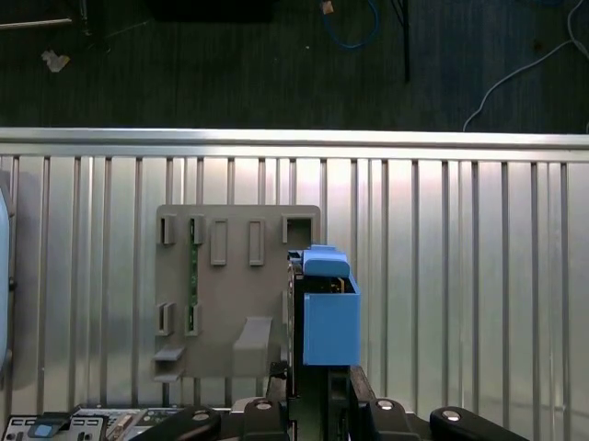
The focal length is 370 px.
Input: Which has more distance from the camera: the disk at [329, 313] or the grey holder plate at [231, 294]?
Output: grey holder plate
Input: How far does the surface at [352, 374] lie from the point of view of this shot, in metres? Leave out the unit.
Output: 0.13
Input: Need the farther of the surface at [143, 38] and the surface at [314, 326] from the camera.
Output: surface at [143, 38]
